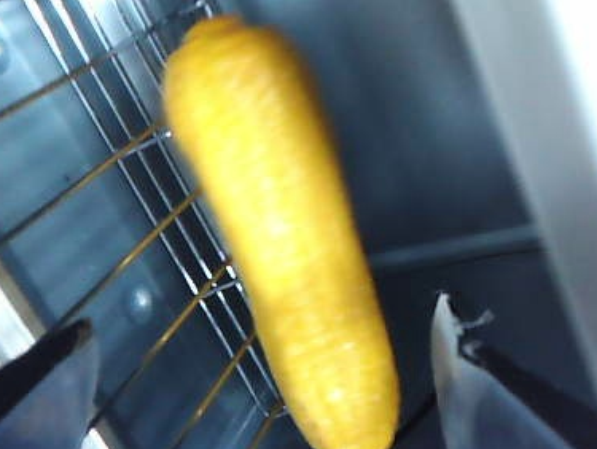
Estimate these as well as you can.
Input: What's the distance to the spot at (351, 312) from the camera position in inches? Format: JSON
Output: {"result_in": 6.8}
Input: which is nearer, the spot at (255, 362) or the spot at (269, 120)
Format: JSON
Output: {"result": "spot at (269, 120)"}
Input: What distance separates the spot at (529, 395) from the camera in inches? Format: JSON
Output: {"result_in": 3.4}
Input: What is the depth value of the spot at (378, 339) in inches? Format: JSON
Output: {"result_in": 7.0}
